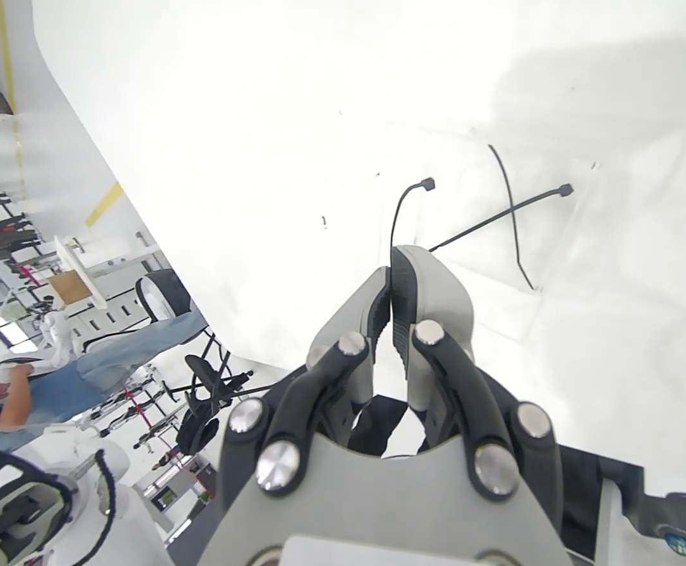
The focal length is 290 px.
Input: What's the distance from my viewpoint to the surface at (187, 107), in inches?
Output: 12.2
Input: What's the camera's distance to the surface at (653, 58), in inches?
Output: 3.2
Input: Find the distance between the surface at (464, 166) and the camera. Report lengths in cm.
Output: 14.8
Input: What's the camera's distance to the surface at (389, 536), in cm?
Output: 5.2
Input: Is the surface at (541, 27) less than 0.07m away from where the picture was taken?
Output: no
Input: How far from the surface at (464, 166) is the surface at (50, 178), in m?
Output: 5.685
